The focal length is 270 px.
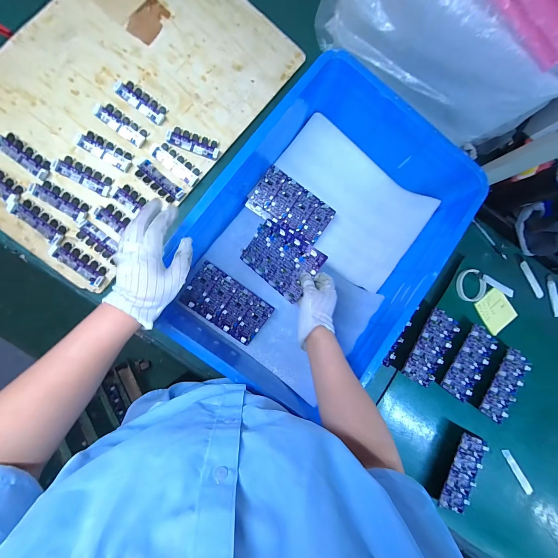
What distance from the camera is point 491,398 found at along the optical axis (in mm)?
720

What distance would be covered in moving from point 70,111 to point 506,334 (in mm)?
1406

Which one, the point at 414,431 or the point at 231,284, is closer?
the point at 231,284

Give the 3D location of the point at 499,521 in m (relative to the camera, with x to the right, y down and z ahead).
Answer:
(0.600, 0.660, 0.734)

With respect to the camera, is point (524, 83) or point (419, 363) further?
point (419, 363)

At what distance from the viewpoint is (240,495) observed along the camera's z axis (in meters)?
0.212

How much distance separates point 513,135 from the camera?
2.434ft

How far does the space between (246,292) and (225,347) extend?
0.443 feet

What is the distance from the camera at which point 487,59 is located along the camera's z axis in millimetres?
471

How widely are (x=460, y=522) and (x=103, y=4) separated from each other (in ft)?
5.168

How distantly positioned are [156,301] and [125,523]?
0.714 ft

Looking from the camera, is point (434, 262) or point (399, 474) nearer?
point (399, 474)

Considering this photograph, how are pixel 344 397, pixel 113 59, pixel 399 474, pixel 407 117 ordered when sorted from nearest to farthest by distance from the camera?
1. pixel 399 474
2. pixel 344 397
3. pixel 407 117
4. pixel 113 59

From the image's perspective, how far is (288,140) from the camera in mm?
662

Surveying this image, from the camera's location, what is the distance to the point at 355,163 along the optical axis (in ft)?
2.254

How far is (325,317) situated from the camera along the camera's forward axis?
0.464 m

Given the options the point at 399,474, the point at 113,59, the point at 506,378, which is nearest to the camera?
the point at 399,474

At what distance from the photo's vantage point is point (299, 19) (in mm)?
742

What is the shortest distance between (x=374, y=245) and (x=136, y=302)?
21.73 inches

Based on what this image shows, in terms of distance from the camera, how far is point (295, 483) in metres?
0.227

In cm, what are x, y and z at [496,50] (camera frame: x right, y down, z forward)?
(36.4, -38.2, 45.2)

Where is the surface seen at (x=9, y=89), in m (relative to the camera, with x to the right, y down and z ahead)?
(-0.611, -0.430, 0.612)

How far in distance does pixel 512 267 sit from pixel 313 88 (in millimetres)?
769
